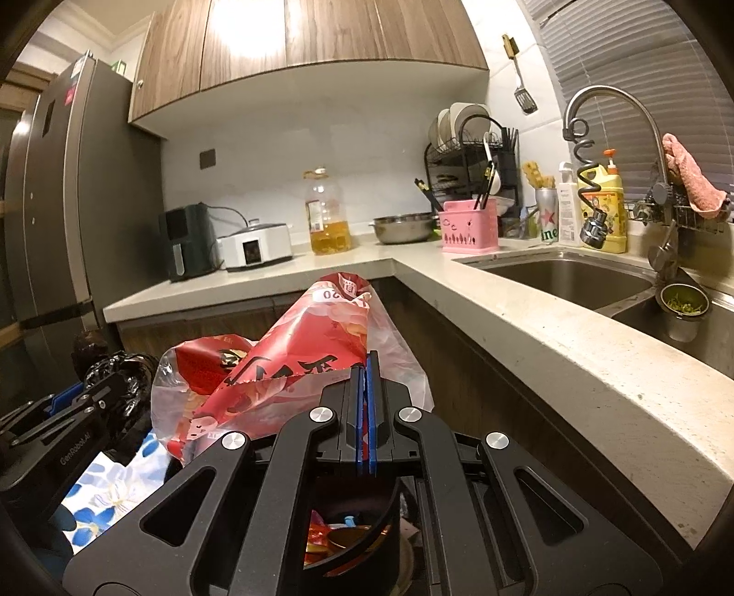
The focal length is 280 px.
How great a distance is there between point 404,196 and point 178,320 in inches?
41.98

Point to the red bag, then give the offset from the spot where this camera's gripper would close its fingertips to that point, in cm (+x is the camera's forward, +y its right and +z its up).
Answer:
[285, 367], offset (-2.5, -3.2, 0.7)

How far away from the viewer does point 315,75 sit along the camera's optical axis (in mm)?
840

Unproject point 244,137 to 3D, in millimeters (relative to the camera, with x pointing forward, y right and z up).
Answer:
(1090, -560, 728)

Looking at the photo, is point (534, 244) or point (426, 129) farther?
point (426, 129)

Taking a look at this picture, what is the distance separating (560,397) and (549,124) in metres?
0.909

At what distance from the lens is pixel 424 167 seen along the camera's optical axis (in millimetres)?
1225

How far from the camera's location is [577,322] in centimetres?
19.7

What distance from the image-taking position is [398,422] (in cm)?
7.4

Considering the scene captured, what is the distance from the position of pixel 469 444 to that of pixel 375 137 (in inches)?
52.74

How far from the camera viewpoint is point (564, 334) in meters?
0.183

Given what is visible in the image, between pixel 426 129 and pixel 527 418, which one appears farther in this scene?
pixel 426 129

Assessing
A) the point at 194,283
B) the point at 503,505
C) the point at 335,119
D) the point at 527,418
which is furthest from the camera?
the point at 335,119

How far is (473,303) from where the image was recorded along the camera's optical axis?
0.971 ft

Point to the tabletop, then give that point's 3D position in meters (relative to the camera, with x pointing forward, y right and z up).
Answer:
(551,349), at (0.168, 0.138, -0.042)

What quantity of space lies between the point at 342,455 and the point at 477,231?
649 mm

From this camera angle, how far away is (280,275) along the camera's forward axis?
703 millimetres

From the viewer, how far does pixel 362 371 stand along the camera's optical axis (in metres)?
0.101

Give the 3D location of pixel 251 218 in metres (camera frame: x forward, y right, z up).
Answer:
(1.173, -0.509, 0.335)
